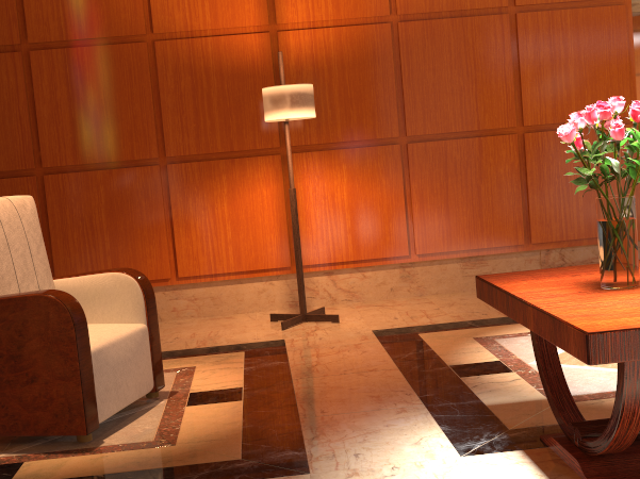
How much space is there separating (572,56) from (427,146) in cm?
115

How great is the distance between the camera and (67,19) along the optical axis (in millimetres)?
6079

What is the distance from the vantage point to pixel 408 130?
6.30 metres

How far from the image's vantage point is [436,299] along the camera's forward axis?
626 cm

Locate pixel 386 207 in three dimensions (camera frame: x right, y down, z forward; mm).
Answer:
(444, -218, 6336)

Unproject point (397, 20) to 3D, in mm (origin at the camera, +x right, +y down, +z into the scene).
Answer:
(515, -1450, 6254)

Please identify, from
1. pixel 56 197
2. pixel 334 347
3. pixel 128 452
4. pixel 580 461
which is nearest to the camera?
pixel 580 461

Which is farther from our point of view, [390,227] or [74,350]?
[390,227]

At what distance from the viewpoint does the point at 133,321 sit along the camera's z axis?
417cm

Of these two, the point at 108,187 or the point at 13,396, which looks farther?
the point at 108,187

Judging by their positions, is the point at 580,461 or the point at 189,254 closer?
the point at 580,461

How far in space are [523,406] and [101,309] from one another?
188cm

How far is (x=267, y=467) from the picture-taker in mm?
3174

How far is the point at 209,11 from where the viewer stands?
614 cm

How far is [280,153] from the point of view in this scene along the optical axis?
20.6 feet

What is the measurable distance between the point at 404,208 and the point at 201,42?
1.72 metres

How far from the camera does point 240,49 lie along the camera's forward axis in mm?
6175

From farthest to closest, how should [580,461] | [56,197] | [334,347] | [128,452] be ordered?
[56,197], [334,347], [128,452], [580,461]

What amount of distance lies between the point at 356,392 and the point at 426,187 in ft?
8.40

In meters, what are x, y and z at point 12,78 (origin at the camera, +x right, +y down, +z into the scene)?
(-1.98, -1.04, 6.08)

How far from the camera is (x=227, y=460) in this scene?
3292 mm

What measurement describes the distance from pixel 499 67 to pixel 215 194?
208cm

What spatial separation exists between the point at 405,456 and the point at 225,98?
356 cm
